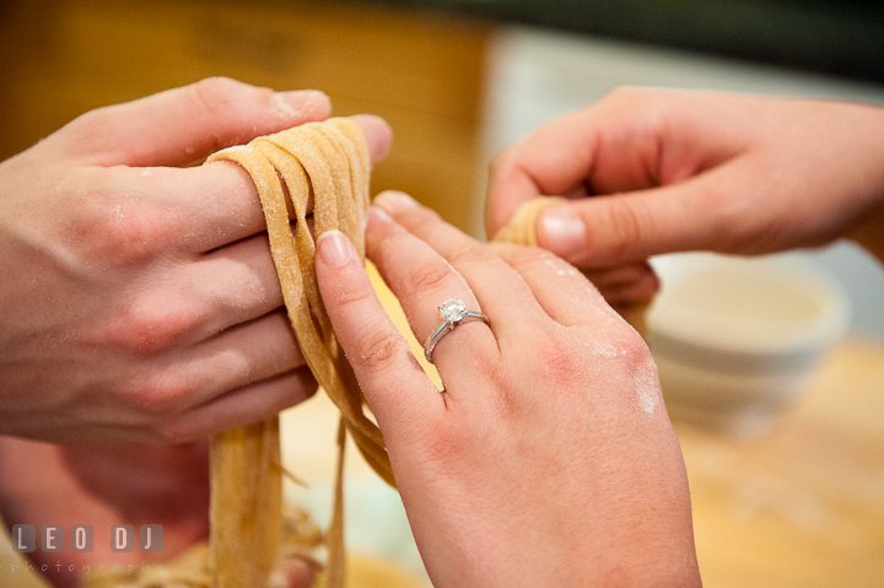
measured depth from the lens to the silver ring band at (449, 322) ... 0.198 meters.
